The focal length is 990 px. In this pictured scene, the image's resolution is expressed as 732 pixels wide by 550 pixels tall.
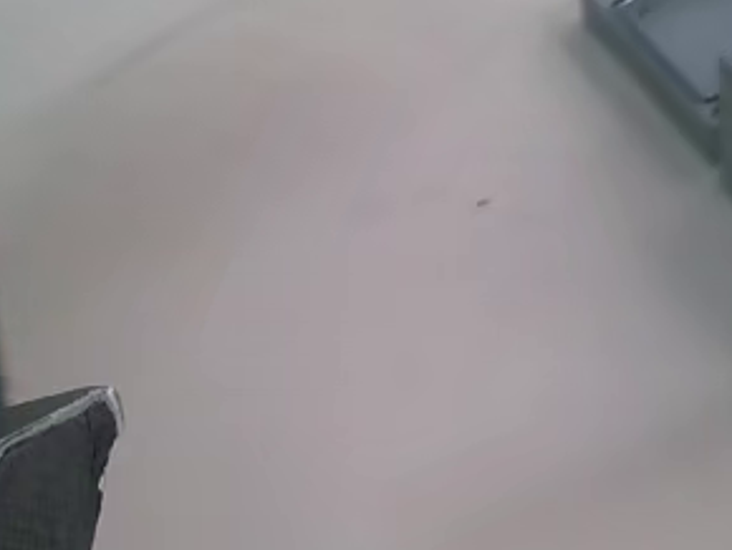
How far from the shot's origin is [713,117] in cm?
24.8

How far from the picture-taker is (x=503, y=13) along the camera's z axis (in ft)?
1.014

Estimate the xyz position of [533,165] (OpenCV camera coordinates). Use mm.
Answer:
(44, -29, 265)

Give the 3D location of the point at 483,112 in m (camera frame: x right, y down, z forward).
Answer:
(0.033, -0.045, 0.284)

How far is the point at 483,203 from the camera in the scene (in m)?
0.261

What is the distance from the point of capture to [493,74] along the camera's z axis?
29.2 centimetres

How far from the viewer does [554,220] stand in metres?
0.251

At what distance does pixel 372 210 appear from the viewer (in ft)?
0.890

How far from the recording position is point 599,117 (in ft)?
0.885

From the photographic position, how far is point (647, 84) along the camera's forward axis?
270 millimetres

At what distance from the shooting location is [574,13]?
0.300 metres
